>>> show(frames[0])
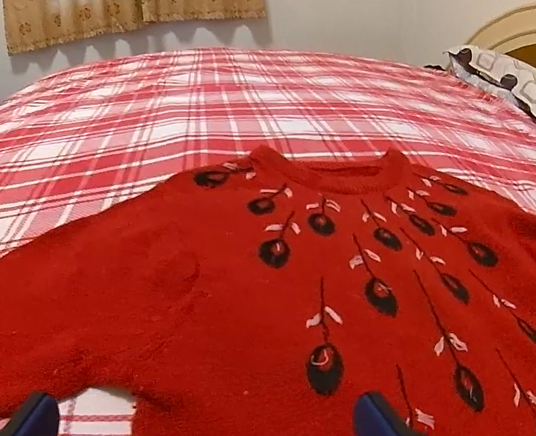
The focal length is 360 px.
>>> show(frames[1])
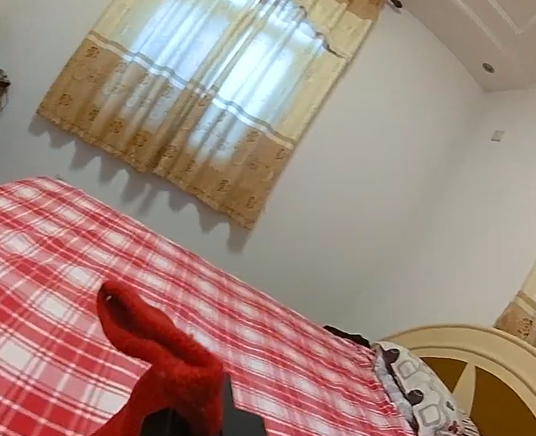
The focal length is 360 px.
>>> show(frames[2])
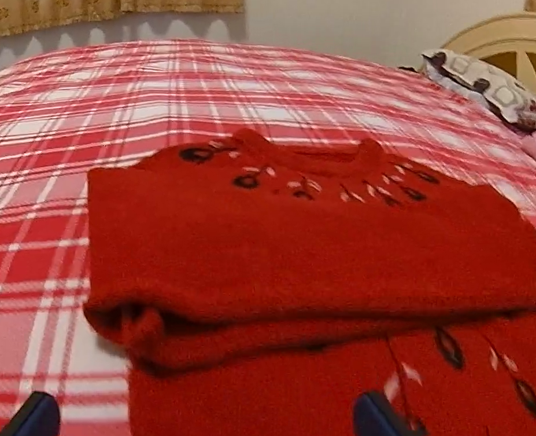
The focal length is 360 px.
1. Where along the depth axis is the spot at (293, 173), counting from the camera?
0.319 meters
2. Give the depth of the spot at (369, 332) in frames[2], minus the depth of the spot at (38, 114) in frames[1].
-1.553 meters
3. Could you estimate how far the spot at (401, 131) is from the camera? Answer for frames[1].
2.225 meters
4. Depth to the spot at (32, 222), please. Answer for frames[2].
0.220 meters
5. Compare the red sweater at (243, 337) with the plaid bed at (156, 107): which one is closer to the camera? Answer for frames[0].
The red sweater
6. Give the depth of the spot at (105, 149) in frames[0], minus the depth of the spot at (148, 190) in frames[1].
-1.614 meters
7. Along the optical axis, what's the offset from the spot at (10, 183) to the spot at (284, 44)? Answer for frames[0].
1.598 meters
